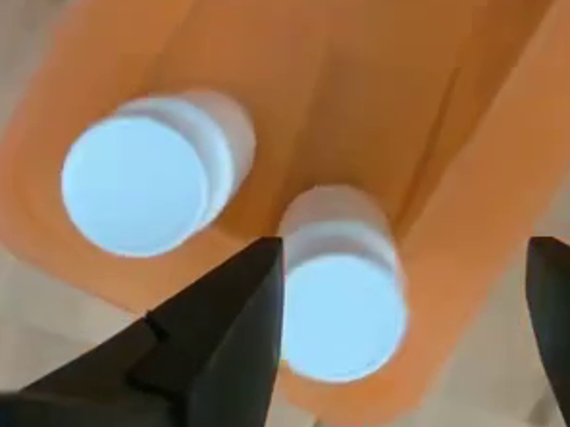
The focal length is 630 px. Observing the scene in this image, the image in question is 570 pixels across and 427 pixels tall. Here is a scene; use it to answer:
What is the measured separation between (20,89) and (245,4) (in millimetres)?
84

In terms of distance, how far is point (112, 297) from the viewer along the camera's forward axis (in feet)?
0.802

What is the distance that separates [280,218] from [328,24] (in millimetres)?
72

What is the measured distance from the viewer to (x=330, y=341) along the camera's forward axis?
18.2 cm

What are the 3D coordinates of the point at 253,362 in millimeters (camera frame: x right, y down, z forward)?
(-4, 20, 87)

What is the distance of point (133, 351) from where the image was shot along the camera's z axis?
71 mm

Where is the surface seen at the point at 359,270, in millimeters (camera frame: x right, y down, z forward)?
(21, 15, 173)

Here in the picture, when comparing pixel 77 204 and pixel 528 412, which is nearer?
pixel 77 204

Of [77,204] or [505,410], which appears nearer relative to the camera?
[77,204]

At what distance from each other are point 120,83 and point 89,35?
0.019 meters

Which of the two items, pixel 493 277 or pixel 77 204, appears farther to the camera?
pixel 493 277

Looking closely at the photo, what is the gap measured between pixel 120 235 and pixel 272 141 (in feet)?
0.227

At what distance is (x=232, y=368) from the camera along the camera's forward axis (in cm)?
7.9

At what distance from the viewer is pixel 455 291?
0.770ft

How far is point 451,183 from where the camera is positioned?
0.225m

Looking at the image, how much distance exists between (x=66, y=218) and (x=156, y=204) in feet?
0.251

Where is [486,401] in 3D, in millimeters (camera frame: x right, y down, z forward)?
(80, 74, 245)

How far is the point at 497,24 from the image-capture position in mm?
209

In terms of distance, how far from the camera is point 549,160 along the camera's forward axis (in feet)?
0.721

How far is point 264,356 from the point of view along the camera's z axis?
0.094 m

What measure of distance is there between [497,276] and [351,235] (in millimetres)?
79
